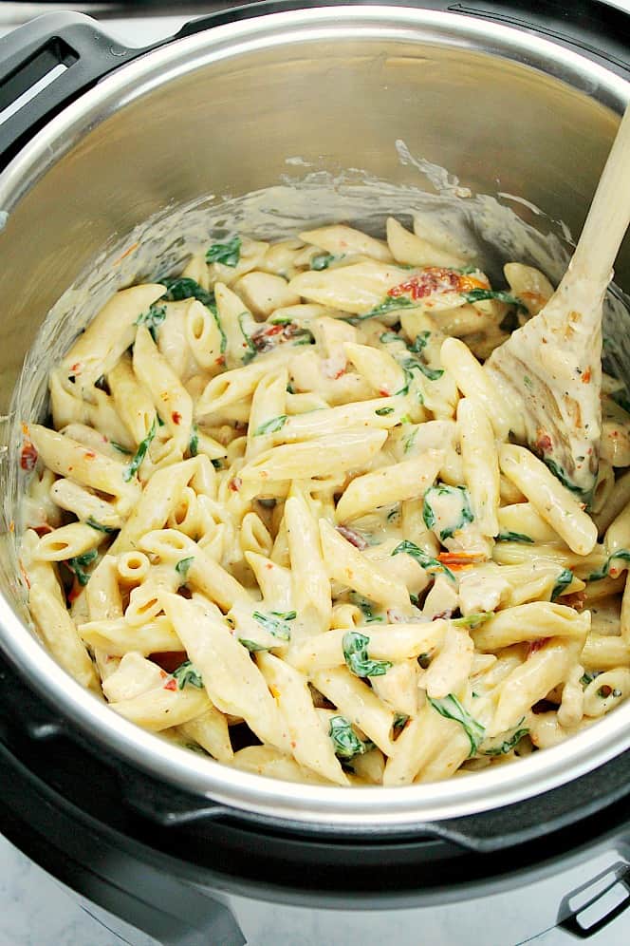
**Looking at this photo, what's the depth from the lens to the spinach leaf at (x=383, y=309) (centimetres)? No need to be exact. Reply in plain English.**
The range from the camera to the spinach leaf at (x=383, y=309) is 59 cm.

